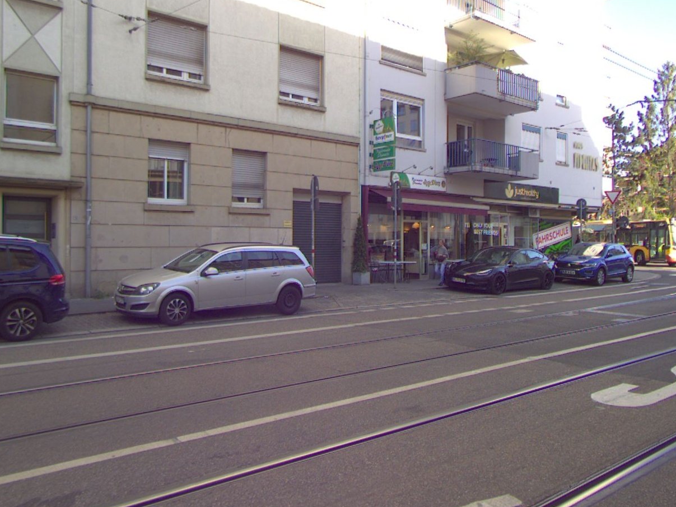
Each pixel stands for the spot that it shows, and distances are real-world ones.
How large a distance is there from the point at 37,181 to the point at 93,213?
143 centimetres

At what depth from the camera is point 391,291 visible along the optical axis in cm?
1572

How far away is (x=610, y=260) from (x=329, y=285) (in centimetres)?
1205

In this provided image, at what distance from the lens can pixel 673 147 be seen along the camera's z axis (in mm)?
61066

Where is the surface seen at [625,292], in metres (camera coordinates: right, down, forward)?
(7.86, 1.01, 15.62)

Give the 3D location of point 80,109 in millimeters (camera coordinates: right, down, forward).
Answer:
(-6193, -3324, 12851)

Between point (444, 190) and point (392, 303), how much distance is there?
9776 mm

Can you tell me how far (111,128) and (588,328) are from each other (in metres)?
11.3

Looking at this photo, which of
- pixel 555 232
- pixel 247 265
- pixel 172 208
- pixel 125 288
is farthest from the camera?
pixel 555 232

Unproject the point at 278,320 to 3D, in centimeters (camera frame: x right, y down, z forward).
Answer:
(-114, 121, 1041)

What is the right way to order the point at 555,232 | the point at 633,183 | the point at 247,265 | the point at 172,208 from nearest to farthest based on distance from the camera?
1. the point at 247,265
2. the point at 172,208
3. the point at 555,232
4. the point at 633,183

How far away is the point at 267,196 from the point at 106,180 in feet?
15.6

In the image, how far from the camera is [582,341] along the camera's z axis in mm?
8124

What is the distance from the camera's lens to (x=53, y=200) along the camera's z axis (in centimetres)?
1262

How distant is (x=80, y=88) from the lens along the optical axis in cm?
1284

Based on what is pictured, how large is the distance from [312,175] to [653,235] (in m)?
29.4

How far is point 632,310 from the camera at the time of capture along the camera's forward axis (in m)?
11.9

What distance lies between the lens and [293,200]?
57.5ft

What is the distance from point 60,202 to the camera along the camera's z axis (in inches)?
499

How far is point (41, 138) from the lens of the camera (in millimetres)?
12492

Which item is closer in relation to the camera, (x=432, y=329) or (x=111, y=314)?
(x=432, y=329)

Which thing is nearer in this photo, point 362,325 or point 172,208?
point 362,325
